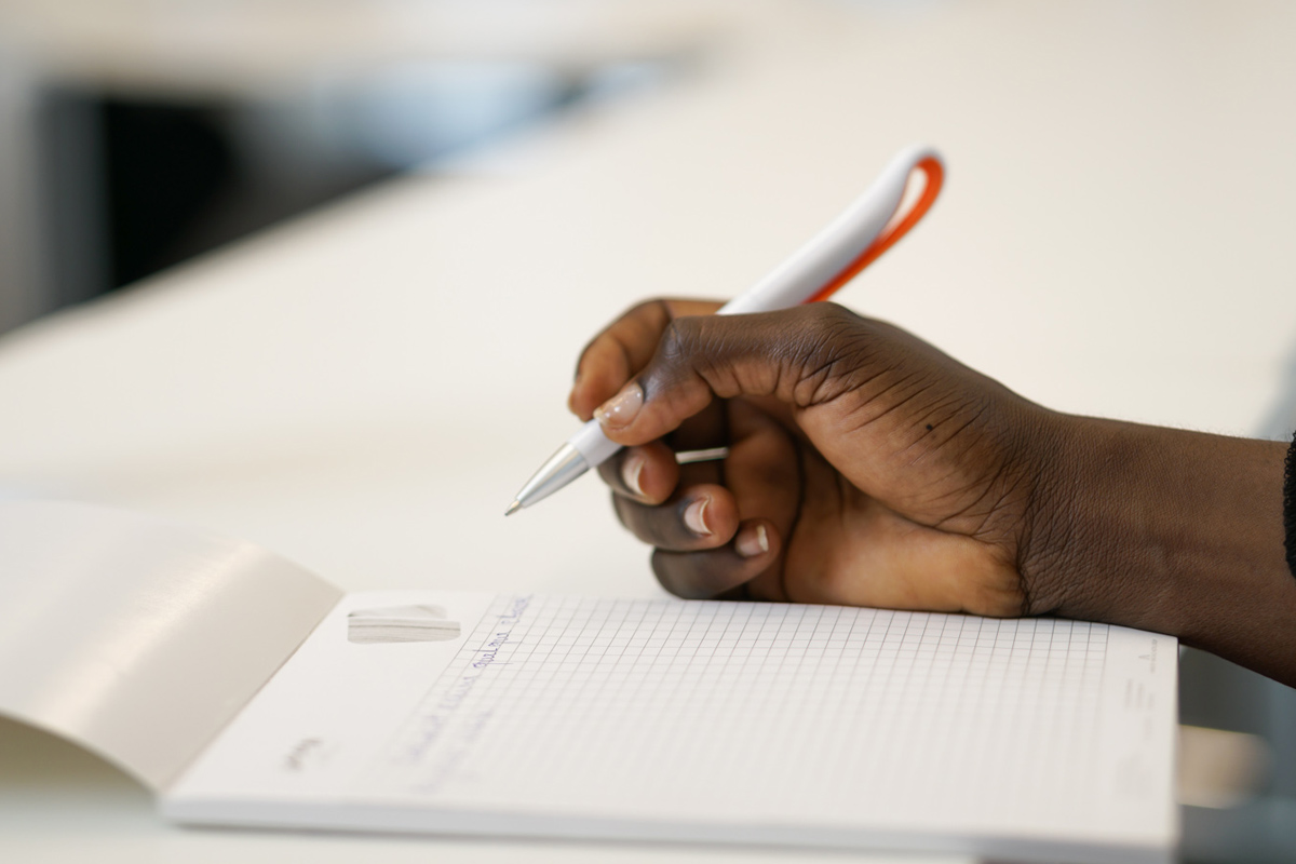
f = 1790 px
measured distance the silver pen cone near (551, 476) to the pen near (784, 291): 0.07 m
larger_object the silver pen cone vs the pen near (784, 291): The pen
